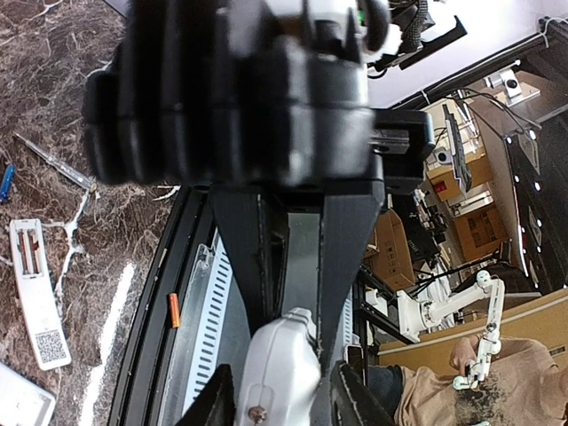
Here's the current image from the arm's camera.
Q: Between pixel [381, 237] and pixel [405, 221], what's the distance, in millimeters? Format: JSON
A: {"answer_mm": 1357}
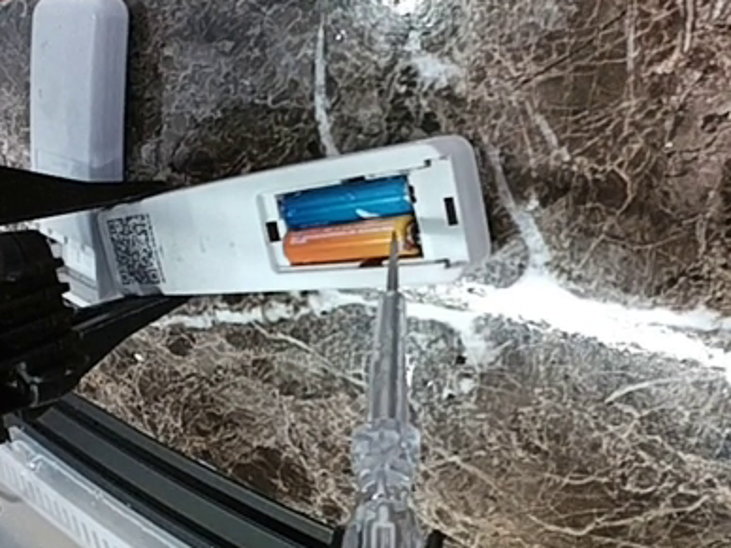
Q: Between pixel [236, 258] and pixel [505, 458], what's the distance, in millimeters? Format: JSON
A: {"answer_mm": 102}
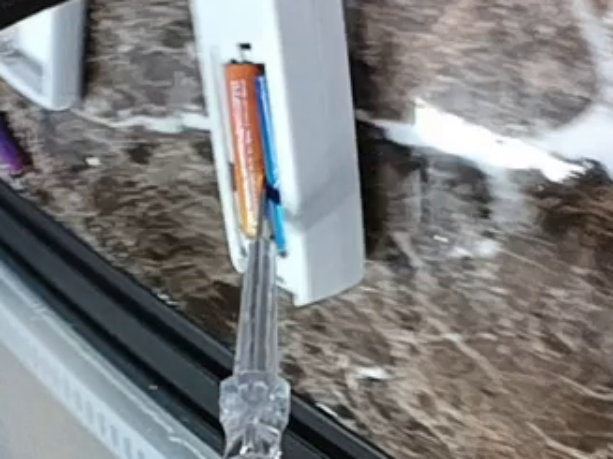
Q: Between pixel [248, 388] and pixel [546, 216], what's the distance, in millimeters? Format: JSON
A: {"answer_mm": 72}
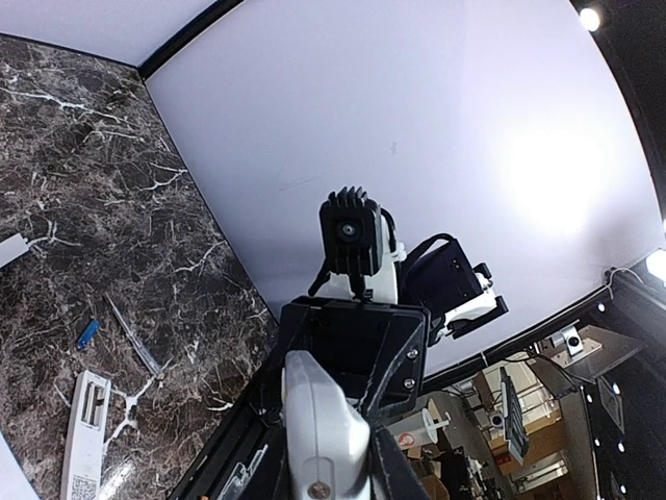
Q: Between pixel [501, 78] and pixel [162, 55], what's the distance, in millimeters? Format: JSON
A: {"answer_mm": 782}
